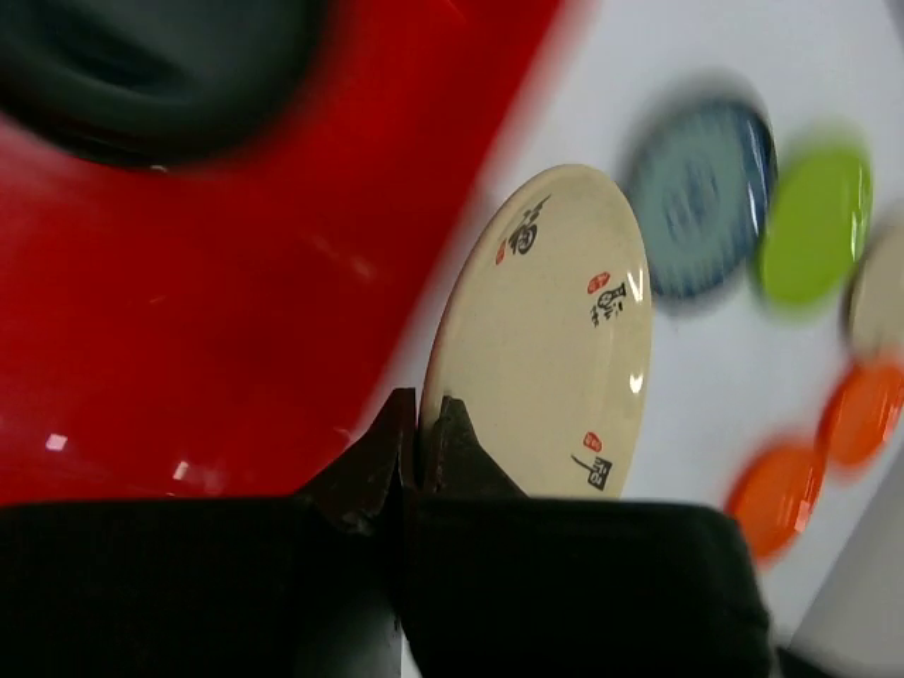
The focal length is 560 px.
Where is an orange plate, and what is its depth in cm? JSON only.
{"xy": [862, 413], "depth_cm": 61.6}
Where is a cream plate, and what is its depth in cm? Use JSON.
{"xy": [877, 300], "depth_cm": 55.8}
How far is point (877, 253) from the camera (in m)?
0.53
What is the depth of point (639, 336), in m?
0.23
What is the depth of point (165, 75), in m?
0.21
